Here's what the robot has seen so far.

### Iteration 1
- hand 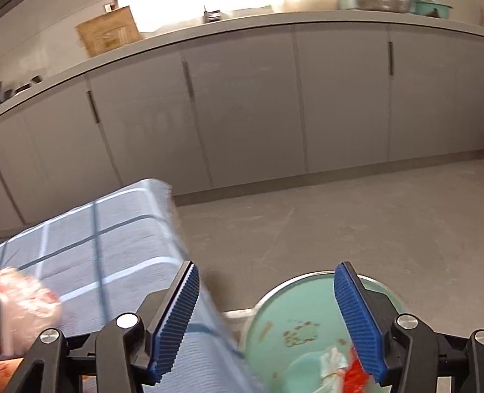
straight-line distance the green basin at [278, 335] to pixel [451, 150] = 55 inches

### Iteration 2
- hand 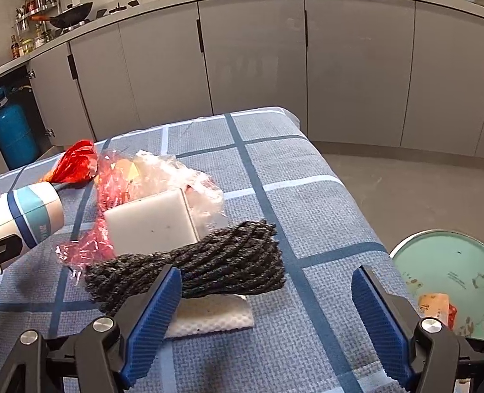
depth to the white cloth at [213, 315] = 7 inches
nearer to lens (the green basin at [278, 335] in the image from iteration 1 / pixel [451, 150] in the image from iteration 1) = the green basin at [278, 335] in the image from iteration 1

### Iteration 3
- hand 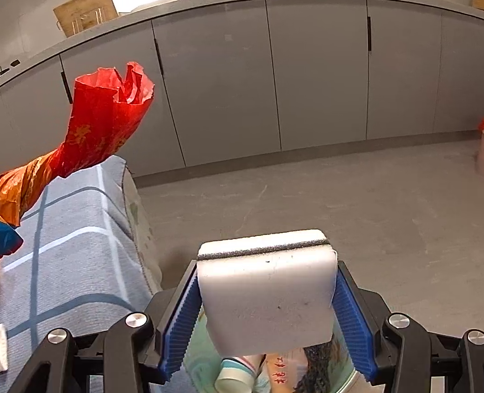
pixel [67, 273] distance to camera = 9 inches

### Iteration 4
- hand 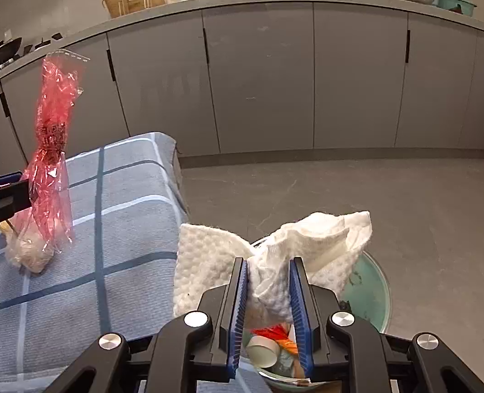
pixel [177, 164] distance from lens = 26 inches
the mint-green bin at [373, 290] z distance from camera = 13 inches
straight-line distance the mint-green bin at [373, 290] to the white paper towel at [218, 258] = 12 inches
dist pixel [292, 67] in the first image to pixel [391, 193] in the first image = 27 inches
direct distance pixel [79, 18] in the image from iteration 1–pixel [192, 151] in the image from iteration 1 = 48 inches
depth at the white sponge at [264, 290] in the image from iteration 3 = 4 inches
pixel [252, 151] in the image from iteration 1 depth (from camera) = 46 inches
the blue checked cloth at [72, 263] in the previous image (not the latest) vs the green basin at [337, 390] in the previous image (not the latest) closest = the green basin
